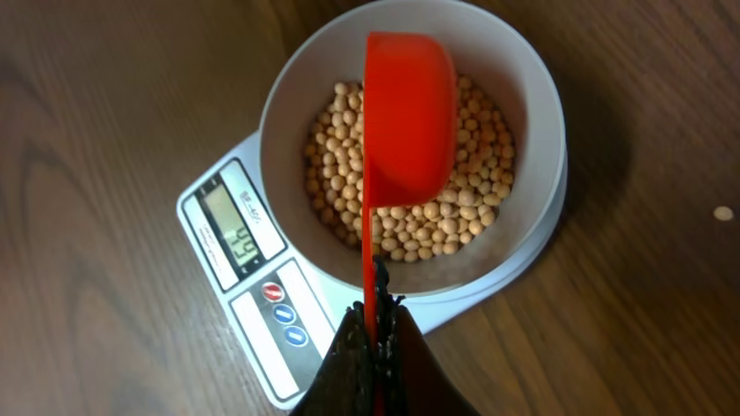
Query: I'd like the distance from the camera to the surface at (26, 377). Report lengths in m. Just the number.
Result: 0.281
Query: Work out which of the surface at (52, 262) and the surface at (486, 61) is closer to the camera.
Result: surface at (486, 61)
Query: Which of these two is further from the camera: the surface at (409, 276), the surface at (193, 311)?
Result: surface at (193, 311)
